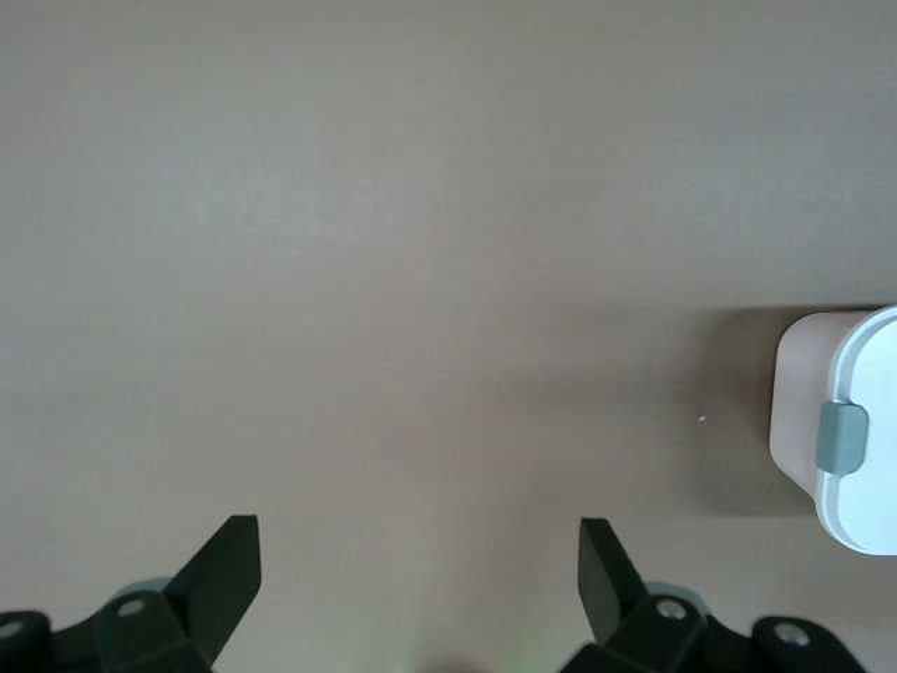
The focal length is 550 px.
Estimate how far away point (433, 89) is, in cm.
58.2
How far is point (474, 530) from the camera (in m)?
0.674
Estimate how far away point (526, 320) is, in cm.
62.6
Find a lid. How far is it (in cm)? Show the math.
Location: (858, 417)
Edge pixels: (856, 325), (856, 548)
Size in the image = 548 - 325 = 223 px
Actual size ~ 21.1 cm
Depth = focal length * actual size / size in the image = 550 * 21.1 / 223 = 52.0 cm
